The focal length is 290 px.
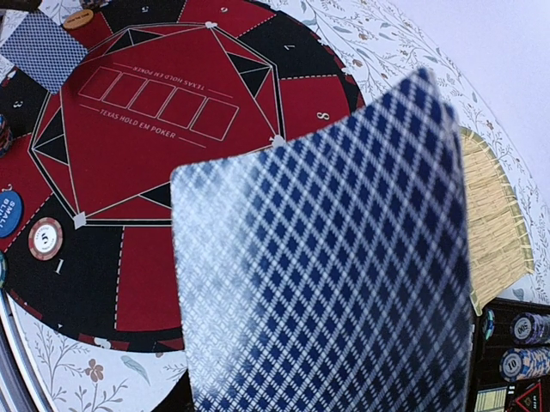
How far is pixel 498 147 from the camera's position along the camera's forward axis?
36.9 cm

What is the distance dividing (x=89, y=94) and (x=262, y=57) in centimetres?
20.6

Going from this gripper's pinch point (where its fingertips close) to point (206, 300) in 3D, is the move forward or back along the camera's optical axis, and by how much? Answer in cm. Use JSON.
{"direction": "back", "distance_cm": 3.8}

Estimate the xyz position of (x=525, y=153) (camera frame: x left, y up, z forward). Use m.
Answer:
(-0.430, 0.088, 0.373)

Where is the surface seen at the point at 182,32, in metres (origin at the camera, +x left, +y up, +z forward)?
(0.120, 0.221, 0.318)

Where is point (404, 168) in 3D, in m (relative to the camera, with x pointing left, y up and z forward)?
(-0.021, 0.006, 0.045)

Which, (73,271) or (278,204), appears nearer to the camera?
(278,204)

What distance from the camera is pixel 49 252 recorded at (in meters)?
0.201

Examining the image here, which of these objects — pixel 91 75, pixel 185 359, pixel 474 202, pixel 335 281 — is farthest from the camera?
pixel 474 202

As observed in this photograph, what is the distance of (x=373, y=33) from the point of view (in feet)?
1.300

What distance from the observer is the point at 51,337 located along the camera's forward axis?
0.594 ft

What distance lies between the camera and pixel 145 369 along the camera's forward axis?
193mm

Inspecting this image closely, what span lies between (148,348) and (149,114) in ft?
0.715

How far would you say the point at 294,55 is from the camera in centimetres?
33.5

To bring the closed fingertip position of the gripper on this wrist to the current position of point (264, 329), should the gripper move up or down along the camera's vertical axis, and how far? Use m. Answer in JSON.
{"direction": "up", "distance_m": 0.029}

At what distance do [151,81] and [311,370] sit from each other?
1.051ft

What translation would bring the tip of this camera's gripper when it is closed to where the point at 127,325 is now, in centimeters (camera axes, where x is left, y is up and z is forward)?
(12.1, -4.5, 10.7)

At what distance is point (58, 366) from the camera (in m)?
0.174

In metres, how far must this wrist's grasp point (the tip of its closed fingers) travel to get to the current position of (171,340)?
0.150

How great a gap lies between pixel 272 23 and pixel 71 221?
34.7cm

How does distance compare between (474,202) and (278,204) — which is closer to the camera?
(278,204)

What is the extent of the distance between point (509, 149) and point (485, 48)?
6.96 inches

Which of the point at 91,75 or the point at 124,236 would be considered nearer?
the point at 124,236

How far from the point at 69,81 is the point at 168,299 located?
0.909 ft

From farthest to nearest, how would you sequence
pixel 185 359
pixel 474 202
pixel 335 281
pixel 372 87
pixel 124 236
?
pixel 372 87, pixel 474 202, pixel 124 236, pixel 185 359, pixel 335 281

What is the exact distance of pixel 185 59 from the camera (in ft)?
0.988

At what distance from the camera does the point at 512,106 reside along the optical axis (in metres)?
0.362
